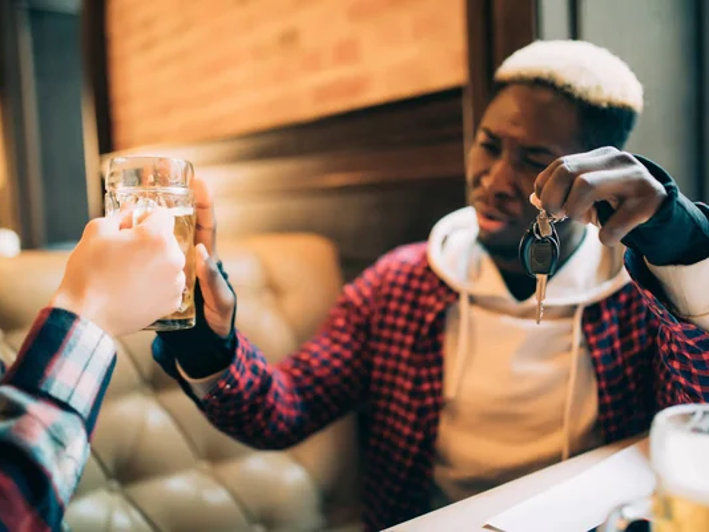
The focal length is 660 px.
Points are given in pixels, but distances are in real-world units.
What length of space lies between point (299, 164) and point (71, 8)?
2847 mm

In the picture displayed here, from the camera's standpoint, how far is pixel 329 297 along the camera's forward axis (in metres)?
1.51

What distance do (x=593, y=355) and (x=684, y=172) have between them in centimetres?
61

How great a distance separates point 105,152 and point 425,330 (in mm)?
2395

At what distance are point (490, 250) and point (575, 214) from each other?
0.46 metres

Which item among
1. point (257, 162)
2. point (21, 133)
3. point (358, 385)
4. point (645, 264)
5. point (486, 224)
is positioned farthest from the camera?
point (21, 133)

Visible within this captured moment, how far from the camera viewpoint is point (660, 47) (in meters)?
1.38

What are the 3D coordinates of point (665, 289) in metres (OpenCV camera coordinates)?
(0.38, 0.03, 0.80)

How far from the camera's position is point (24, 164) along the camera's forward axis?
390 centimetres

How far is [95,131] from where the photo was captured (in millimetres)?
3118

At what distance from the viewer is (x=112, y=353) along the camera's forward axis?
616 millimetres

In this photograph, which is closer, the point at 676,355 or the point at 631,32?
the point at 676,355

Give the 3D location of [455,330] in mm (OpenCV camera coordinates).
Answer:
(183, 117, 1193)

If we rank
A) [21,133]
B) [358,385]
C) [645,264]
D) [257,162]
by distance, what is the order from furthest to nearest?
1. [21,133]
2. [257,162]
3. [358,385]
4. [645,264]

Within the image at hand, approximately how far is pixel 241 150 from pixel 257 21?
432 millimetres

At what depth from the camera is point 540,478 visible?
83cm

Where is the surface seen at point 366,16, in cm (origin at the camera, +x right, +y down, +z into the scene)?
(3, -66, 175)

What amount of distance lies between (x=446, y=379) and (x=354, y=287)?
264 millimetres

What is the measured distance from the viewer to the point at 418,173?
5.14ft

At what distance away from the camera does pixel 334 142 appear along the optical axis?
5.92 ft

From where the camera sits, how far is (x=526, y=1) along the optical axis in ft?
4.07

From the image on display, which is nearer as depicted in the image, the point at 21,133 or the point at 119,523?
the point at 119,523

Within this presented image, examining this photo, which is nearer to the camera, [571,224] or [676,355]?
[676,355]
